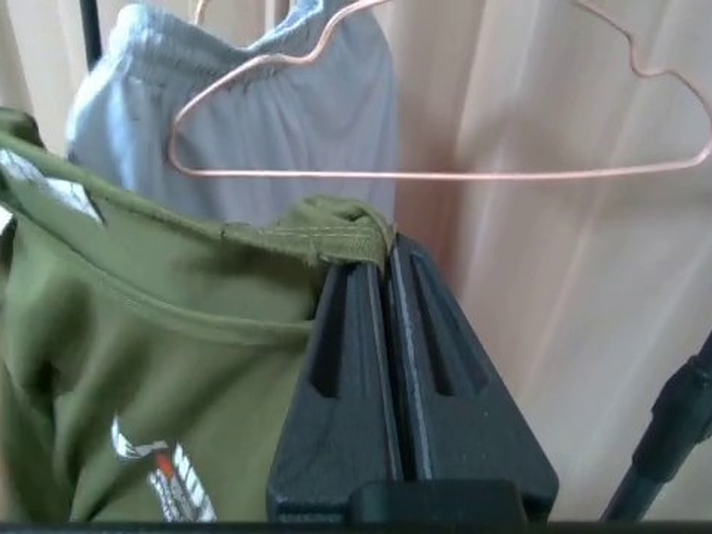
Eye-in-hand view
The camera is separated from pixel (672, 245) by 484 millimeters.
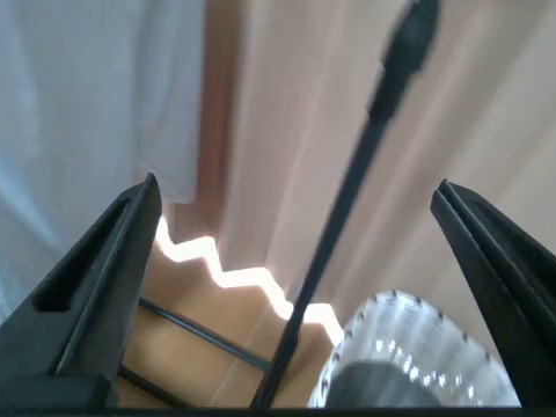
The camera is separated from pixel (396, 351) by 556 millimeters.
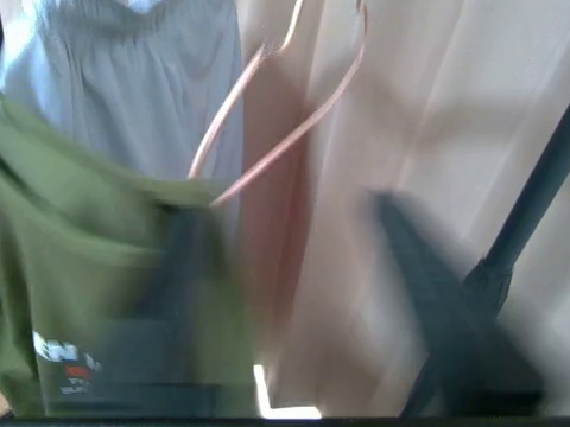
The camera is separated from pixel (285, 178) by 634 millimeters.
